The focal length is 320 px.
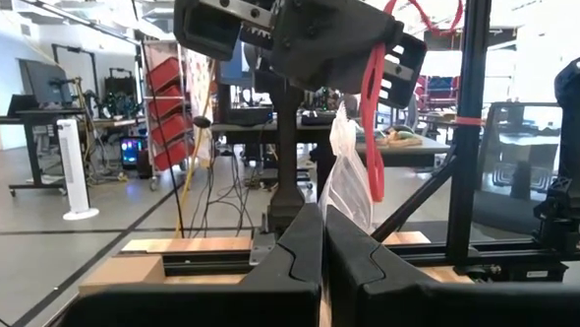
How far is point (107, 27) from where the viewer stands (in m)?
4.91

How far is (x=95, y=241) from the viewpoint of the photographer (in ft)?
8.70

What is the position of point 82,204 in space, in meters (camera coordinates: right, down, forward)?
(-2.111, 0.414, 3.225)

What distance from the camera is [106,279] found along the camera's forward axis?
0.56 metres

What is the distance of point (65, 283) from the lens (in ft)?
6.75

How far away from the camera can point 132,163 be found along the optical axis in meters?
4.66

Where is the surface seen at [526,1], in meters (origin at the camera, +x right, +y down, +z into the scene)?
(3.320, -2.272, 4.404)

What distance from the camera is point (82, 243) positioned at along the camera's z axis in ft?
8.57

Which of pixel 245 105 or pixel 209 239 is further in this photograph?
pixel 245 105

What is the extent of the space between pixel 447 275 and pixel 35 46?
5983mm

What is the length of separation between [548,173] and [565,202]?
1.66 metres

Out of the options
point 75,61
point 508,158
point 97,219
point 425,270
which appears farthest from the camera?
point 75,61

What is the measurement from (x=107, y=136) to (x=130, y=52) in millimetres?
1461

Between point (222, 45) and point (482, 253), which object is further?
point (482, 253)

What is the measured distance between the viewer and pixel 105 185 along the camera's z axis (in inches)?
169.35

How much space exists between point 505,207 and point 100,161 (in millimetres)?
4927

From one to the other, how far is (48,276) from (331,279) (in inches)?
107.35

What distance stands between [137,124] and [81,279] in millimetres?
3115

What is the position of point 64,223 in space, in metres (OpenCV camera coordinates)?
(-2.157, 0.568, 3.033)

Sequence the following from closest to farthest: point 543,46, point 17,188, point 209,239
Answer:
point 209,239 → point 17,188 → point 543,46

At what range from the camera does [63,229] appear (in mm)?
2879

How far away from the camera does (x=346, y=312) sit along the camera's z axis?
0.236ft

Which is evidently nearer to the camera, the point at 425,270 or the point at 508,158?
the point at 425,270
